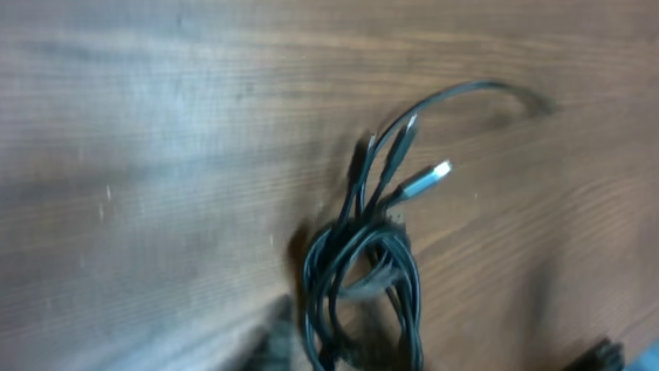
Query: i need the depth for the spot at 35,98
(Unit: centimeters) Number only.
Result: 18.4
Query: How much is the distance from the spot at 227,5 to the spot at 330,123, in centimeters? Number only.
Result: 9.8
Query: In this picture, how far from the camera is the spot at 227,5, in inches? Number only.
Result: 8.9
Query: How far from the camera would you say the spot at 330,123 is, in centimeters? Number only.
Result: 26.4
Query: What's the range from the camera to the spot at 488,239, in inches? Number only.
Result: 13.9
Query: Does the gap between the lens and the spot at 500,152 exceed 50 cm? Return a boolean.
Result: false
